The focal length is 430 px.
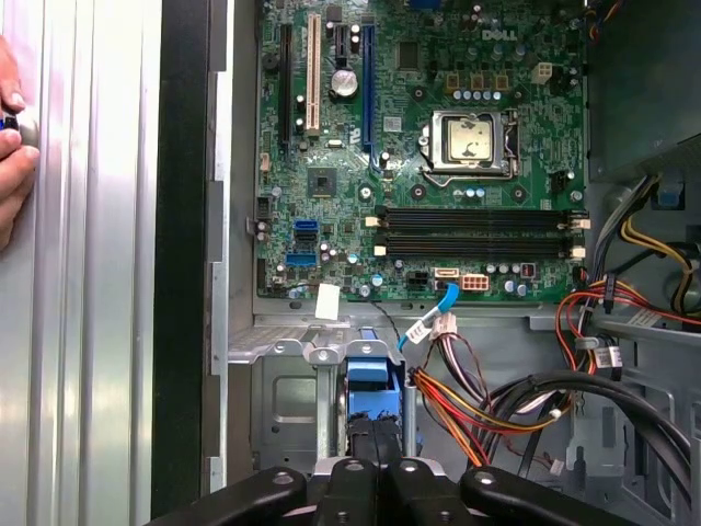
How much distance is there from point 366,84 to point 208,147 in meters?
0.193

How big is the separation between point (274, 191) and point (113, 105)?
15.3 centimetres

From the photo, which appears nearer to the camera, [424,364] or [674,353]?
[674,353]

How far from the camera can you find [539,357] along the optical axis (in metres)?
0.332

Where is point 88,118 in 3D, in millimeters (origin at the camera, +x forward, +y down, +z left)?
(343, -120, 210)

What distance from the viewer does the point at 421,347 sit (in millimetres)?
329

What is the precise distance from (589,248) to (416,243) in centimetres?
13.5

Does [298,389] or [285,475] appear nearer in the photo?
[285,475]

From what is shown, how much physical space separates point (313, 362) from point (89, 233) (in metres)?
0.260

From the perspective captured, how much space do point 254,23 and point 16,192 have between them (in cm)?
22.3

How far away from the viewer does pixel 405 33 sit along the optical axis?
32.9 centimetres

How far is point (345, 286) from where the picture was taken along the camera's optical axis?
1.056 feet

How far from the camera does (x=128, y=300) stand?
1.117 feet

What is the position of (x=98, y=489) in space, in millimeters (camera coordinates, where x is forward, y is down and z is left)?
(337, 174, 198)

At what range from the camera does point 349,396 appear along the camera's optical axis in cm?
18.0

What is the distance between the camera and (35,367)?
33.9 centimetres

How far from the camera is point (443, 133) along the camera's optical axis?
323 mm

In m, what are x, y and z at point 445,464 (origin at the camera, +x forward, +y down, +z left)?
(0.329, 0.149, -0.073)

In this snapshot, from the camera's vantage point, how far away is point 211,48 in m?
0.170

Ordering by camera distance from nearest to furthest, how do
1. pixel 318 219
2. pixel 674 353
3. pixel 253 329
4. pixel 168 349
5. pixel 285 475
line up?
pixel 285 475 < pixel 168 349 < pixel 674 353 < pixel 253 329 < pixel 318 219

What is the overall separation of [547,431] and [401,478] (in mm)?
267

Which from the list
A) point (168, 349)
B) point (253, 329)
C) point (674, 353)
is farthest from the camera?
point (253, 329)

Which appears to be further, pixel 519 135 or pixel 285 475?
pixel 519 135
